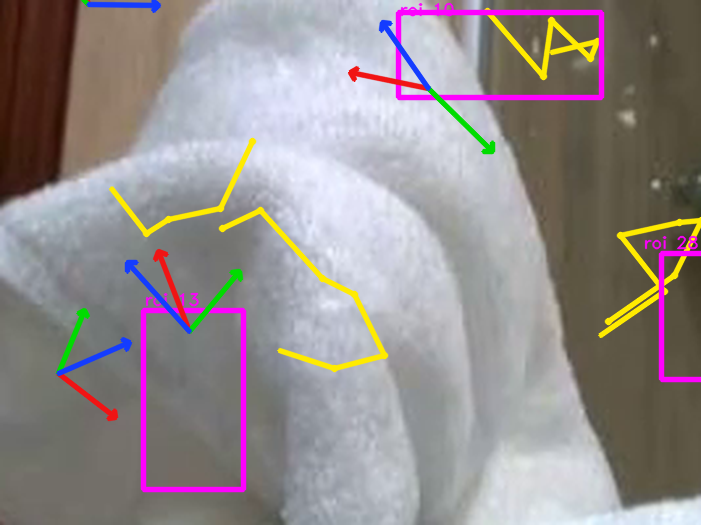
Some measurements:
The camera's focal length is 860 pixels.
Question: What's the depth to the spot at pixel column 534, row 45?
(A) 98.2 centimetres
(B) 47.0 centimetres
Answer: (A) 98.2 centimetres

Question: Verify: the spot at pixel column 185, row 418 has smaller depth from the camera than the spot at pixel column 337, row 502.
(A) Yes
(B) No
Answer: (B) No

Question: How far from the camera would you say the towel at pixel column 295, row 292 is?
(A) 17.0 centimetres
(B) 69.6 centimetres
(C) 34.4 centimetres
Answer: (A) 17.0 centimetres

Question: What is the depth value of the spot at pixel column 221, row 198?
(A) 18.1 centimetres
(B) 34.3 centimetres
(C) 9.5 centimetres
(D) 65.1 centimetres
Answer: (A) 18.1 centimetres

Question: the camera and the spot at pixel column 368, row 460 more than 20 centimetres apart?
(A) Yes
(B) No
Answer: (B) No

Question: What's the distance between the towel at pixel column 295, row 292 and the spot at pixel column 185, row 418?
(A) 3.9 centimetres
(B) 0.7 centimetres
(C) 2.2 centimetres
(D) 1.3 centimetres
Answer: (A) 3.9 centimetres

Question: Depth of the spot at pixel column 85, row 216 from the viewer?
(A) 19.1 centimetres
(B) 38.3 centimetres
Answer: (A) 19.1 centimetres

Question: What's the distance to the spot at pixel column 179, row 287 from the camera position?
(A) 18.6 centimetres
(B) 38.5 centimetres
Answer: (A) 18.6 centimetres

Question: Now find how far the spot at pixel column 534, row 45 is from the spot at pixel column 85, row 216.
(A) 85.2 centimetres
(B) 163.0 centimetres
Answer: (A) 85.2 centimetres

